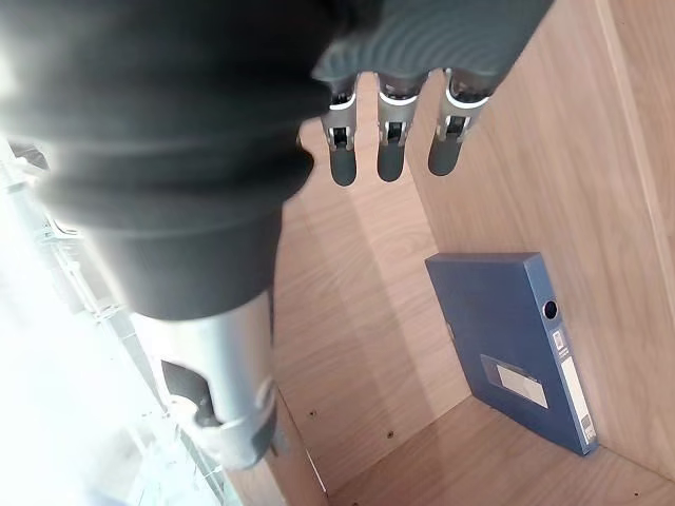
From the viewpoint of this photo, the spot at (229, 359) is 72 mm away.
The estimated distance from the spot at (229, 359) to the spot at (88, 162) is 45 mm.
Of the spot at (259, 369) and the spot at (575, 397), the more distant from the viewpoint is the spot at (575, 397).
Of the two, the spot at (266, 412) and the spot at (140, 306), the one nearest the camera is the spot at (140, 306).
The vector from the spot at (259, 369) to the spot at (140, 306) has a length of 30 mm.
